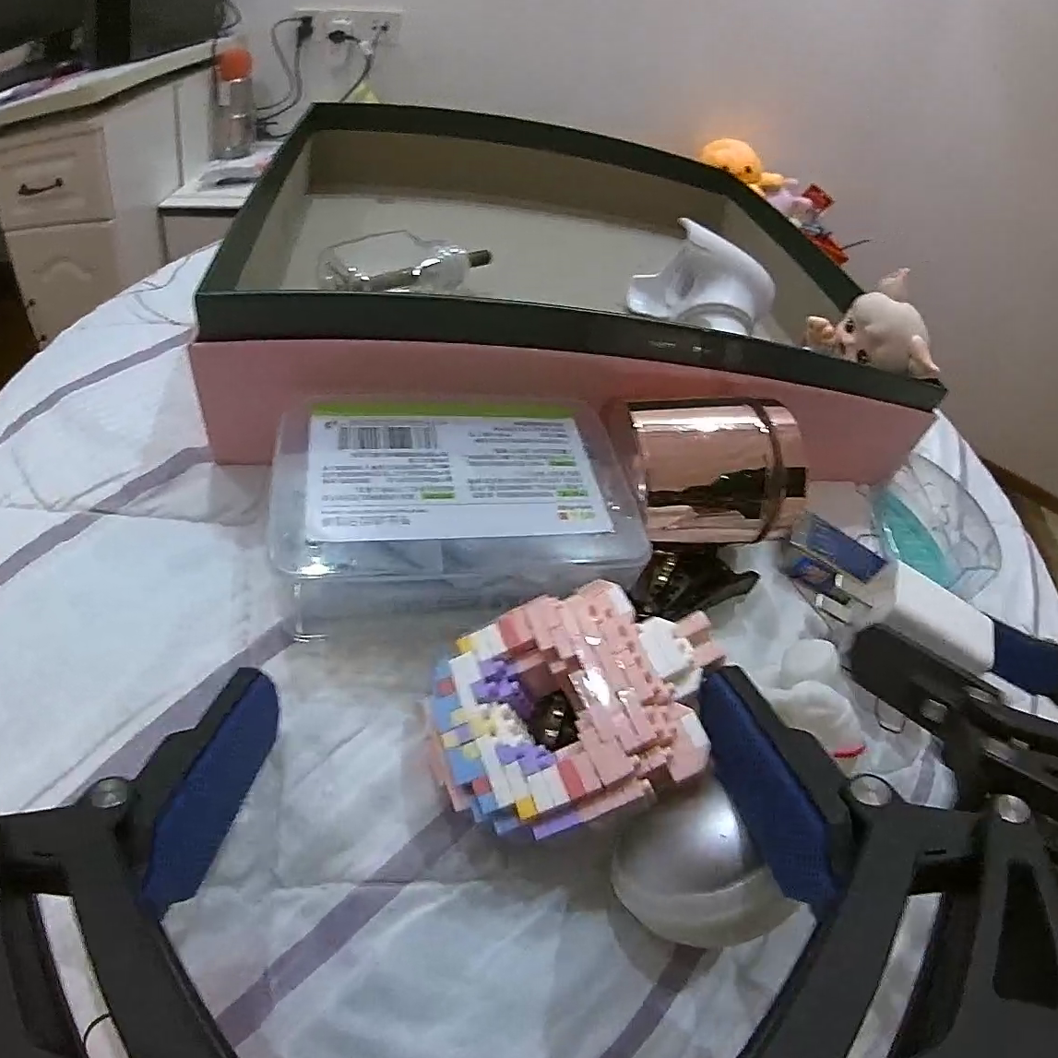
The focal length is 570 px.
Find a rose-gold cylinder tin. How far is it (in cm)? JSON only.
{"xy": [719, 472], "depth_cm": 14.2}
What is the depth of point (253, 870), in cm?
9.7
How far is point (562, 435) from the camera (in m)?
0.150
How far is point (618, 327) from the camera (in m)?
0.146
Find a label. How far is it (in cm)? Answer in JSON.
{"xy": [392, 472], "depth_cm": 13.3}
